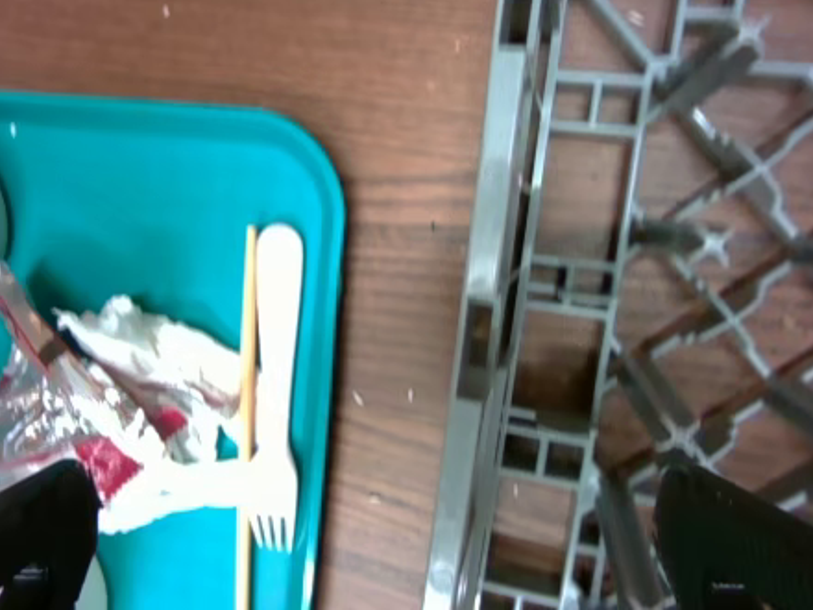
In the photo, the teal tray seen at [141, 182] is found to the left of the gripper.
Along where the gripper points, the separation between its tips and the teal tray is 22.0cm.
